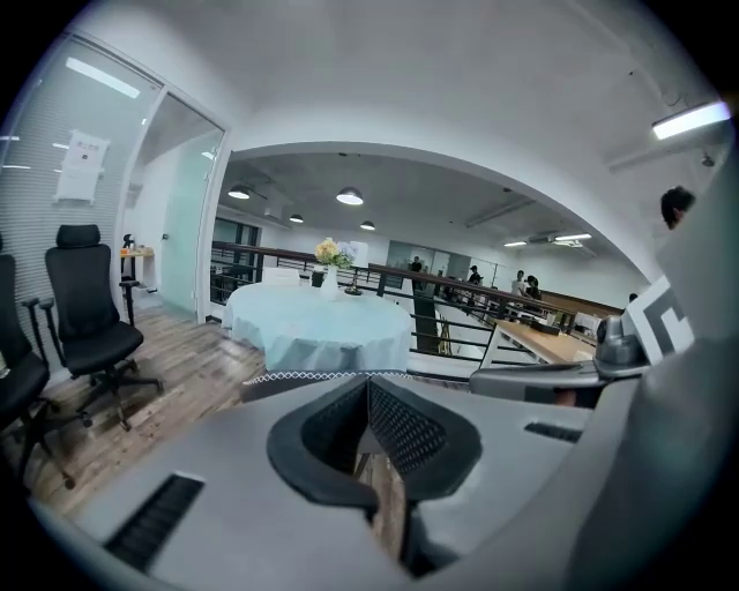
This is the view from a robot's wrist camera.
- What is the direct line distance between the spot at pixel 341,366 and the spot at pixel 465,248? Give it in feet.
- about 19.8 ft
- In this picture, how far from the camera is the spot at pixel 341,366? Give it in feet.
- about 1.8 ft
- For this image, determine the depth of the spot at pixel 465,248. Give it in feet.
- about 17.3 ft
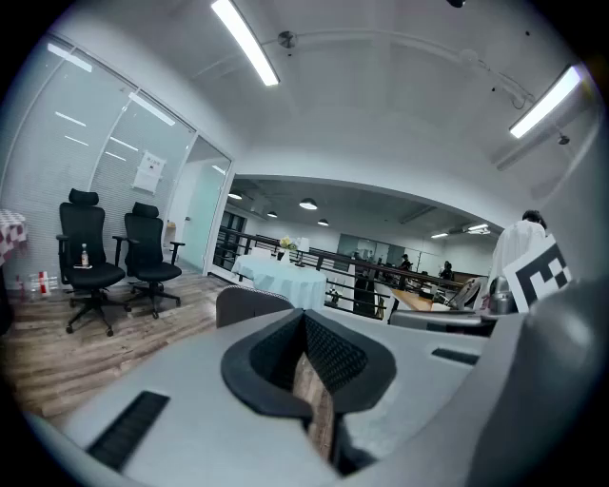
- What is the direct line distance between the spot at pixel 280,128 and the spot at pixel 310,285? Give it in feet.
- about 10.1 ft
- In this picture, how far from the camera is the spot at pixel 212,322? Give it in feet.
- about 4.2 ft
- For this image, determine the depth of the spot at pixel 310,285. Give it in feet.
- about 4.0 ft
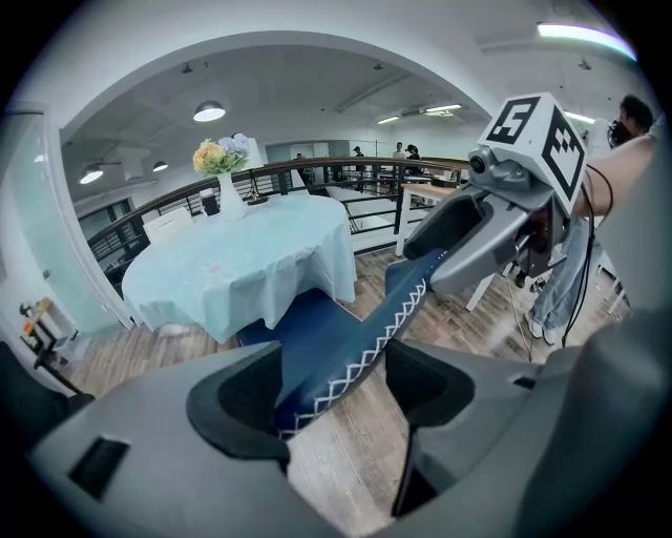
- What is the direct line distance between the spot at pixel 384,163 and the spot at pixel 363,399? Give it in feet.
- about 6.1 ft
- In this picture, how far from the camera is the spot at pixel 274,214? Give it in feet.
- about 2.0 ft
- For this image, determine the depth of the spot at pixel 395,239. Give it in feet.
- about 6.1 ft
